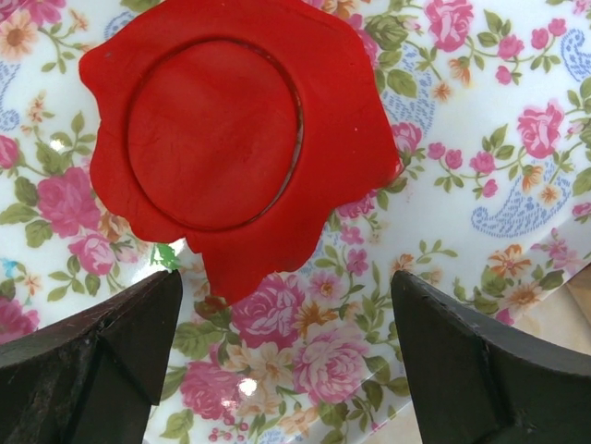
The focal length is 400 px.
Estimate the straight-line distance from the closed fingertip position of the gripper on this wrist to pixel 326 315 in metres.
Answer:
0.025

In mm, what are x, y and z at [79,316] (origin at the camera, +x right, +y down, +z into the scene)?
(-53, 23, 97)

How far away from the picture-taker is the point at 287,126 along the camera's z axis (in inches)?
5.68

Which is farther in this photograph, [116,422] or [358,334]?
[358,334]

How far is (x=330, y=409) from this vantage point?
16.2 centimetres

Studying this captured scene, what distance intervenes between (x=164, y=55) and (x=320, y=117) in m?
0.060

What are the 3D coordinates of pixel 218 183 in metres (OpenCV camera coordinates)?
(-0.028, -0.014, 0.147)

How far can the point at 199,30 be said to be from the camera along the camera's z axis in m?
0.141

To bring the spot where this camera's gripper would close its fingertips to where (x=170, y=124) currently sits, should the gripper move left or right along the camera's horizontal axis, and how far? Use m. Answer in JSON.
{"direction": "left", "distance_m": 0.041}

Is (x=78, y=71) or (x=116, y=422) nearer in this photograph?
(x=116, y=422)

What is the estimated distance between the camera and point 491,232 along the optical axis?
6.14 inches

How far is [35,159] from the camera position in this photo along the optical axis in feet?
0.489

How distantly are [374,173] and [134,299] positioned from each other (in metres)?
0.093

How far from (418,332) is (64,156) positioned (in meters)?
0.140

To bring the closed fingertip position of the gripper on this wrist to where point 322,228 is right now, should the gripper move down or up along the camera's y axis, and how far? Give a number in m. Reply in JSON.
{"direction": "up", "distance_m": 0.019}

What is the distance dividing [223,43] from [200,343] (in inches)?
4.47

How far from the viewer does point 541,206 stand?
15.6cm

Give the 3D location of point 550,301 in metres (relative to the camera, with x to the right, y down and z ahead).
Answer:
(0.105, 0.032, 0.162)

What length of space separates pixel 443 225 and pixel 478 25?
0.246 feet

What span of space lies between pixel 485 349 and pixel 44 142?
159 mm

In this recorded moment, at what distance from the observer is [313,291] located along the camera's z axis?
0.513 ft

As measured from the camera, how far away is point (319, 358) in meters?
0.160

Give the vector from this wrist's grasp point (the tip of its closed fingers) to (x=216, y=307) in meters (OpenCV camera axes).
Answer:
(-0.026, 0.012, 0.008)

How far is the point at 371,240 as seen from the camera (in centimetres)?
15.5
